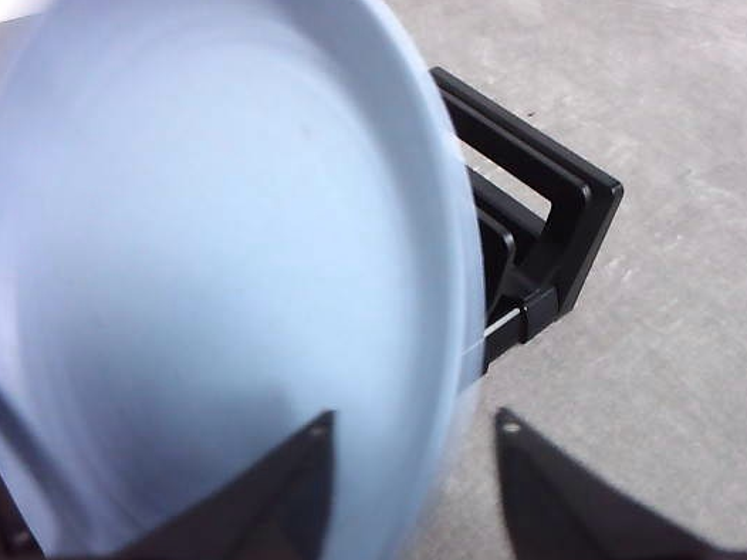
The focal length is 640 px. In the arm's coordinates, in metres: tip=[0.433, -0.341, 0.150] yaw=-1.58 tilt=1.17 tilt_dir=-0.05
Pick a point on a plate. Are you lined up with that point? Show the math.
Plate: at (216, 246)
Where the gripper would land if lowered straight down: (412, 445)
Gap right in the image ≈ -0.054 m
Gap up in the image ≈ 0.057 m
Image right, in the arm's axes = (cos(yaw), sin(yaw)) = (cos(-1.58), sin(-1.58)) = (-0.009, -1.000)
Image up, in the arm's axes = (-sin(yaw), cos(yaw)) = (1.000, -0.009)
Move = gap right * image right + gap up * image up = -0.054 * (-0.009, -1.000) + 0.057 * (1.000, -0.009) = (0.057, 0.053) m
Target = tip + move = (0.433, -0.341) + (0.057, 0.053) = (0.490, -0.288) m
Distance to move = sqrt(0.057^2 + 0.053^2) = 0.078 m
Lined up (within 0.02 m)? 0.078 >= 0.02, so no
